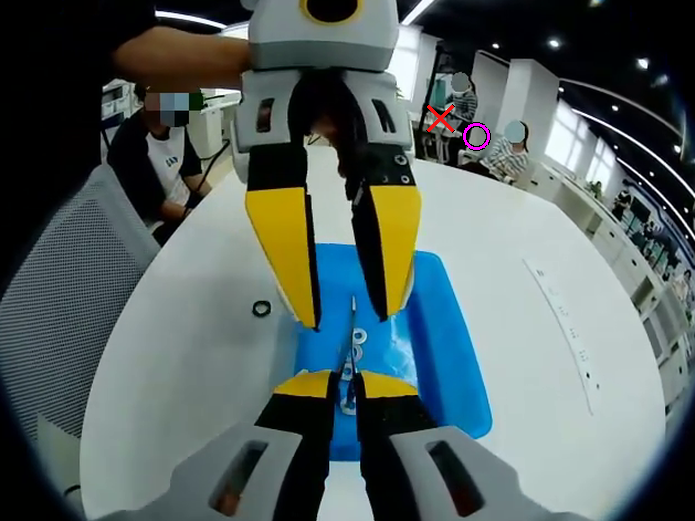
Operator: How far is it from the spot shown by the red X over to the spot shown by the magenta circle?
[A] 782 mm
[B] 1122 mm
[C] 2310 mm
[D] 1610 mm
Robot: [C] 2310 mm
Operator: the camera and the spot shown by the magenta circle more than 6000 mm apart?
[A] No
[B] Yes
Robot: [A] No
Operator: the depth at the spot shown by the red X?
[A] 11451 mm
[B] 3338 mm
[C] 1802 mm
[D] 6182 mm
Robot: [C] 1802 mm
